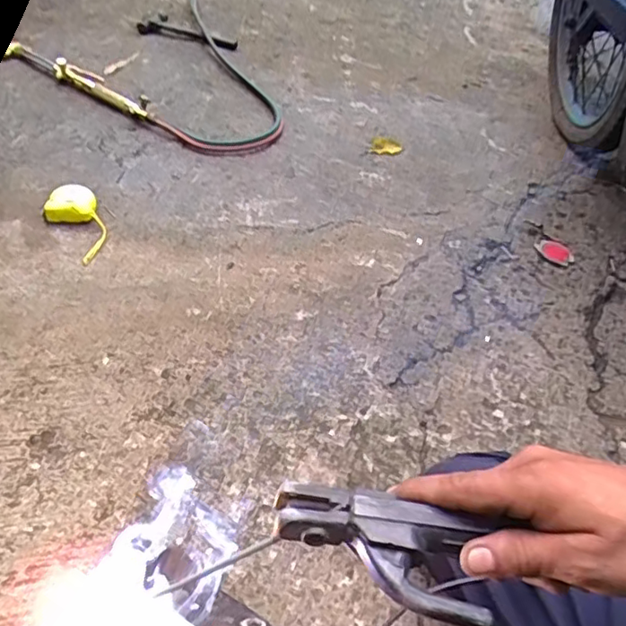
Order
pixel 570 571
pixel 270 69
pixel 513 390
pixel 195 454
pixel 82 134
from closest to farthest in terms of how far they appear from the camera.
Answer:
pixel 570 571, pixel 195 454, pixel 513 390, pixel 82 134, pixel 270 69

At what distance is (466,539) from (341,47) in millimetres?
1926

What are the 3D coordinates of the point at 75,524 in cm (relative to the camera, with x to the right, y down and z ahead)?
(-28.7, 25.6, 70.5)

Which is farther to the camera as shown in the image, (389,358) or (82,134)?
(82,134)

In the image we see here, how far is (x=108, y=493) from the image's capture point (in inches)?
28.98

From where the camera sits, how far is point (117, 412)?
0.822 meters

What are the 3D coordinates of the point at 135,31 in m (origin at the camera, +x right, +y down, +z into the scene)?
(-0.554, -0.879, 1.822)

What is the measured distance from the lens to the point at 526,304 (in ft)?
3.572

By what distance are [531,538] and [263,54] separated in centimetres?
177.4

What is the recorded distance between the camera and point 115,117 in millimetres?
1427

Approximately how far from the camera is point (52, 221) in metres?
1.118

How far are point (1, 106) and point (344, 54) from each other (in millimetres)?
1055

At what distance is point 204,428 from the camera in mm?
814

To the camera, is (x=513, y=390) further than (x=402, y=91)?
No

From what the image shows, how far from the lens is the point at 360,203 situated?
1.271m

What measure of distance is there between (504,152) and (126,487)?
1.299 metres

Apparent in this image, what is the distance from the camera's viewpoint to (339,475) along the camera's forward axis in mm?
780

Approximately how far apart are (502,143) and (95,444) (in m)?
1.331

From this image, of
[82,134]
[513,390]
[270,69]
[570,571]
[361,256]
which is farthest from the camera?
[270,69]

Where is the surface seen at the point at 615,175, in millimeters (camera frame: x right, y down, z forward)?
(750, -341, 1445)

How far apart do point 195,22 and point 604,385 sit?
1.629 m

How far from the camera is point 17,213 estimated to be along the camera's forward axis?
3.705 ft

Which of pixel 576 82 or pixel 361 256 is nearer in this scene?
pixel 361 256
